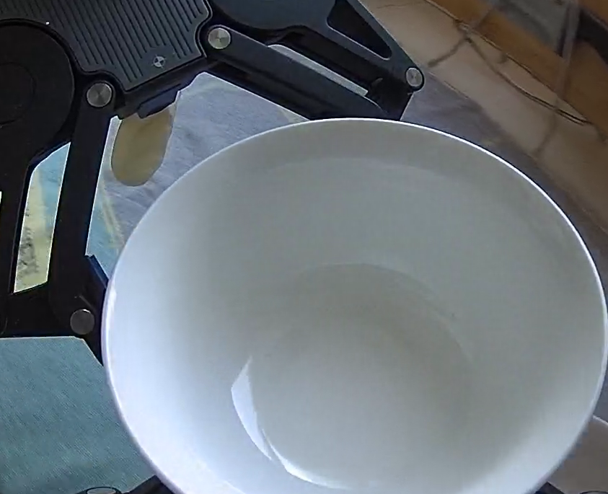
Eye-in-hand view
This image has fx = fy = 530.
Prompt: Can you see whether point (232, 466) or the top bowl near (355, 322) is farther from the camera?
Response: the top bowl near (355, 322)

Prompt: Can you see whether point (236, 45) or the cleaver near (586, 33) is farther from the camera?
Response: the cleaver near (586, 33)

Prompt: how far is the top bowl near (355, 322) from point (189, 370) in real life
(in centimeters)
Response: approx. 4.6 cm

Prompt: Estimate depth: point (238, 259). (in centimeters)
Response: approx. 13.6 cm

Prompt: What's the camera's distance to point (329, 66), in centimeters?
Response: approx. 18.0 cm

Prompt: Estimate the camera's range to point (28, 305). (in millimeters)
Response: approx. 139 mm

